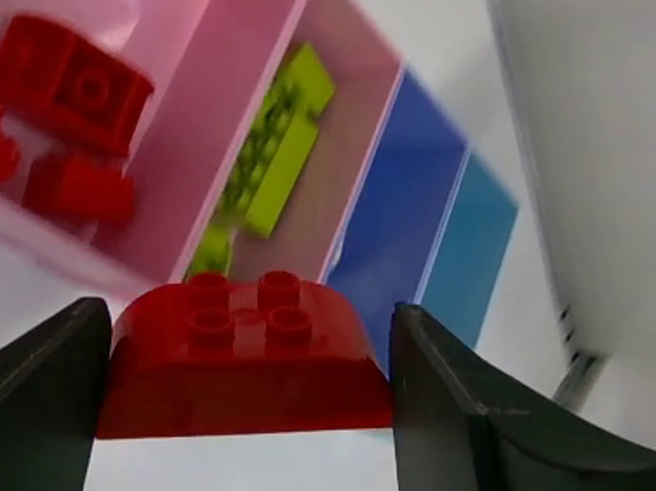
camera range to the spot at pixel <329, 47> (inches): 13.8
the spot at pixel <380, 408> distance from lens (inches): 5.5
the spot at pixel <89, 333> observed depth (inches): 5.2
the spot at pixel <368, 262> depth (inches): 15.8
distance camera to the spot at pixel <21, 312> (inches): 10.9
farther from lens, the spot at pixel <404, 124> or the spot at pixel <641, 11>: spot at pixel <641, 11>
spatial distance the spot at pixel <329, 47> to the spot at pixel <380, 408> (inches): 9.8
